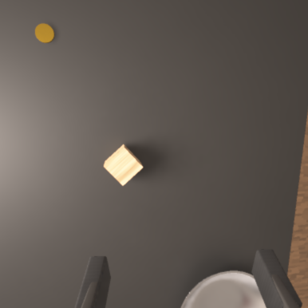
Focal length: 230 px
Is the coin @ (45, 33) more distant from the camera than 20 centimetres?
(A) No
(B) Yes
(B)
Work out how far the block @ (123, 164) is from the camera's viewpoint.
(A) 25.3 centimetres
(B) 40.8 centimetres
(A)
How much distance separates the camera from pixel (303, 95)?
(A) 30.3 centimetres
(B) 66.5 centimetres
(A)
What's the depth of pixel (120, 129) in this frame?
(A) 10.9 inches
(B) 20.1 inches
(A)
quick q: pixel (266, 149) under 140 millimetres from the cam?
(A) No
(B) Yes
(A)
